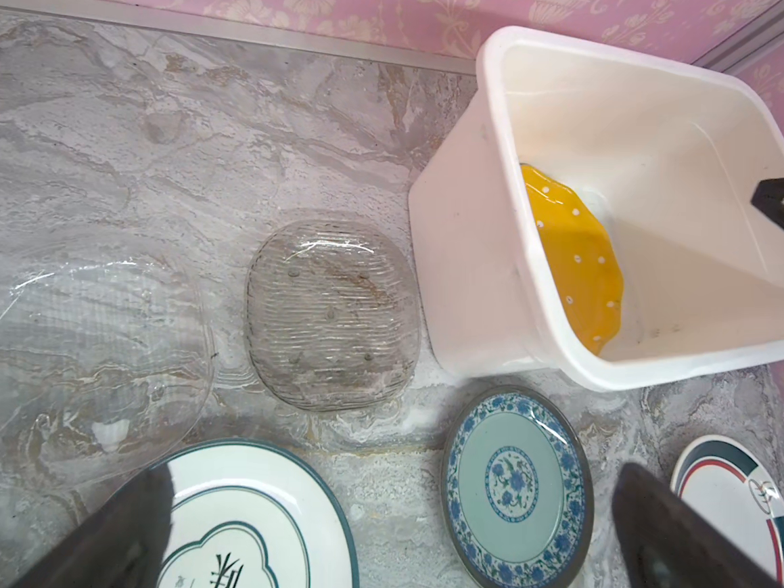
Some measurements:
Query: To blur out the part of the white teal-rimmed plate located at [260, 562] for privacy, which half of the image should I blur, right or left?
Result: left
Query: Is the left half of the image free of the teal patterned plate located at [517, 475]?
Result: yes
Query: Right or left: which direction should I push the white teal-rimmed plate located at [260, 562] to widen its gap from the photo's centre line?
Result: left
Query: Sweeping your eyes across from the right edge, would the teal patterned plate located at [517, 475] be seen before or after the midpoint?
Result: before
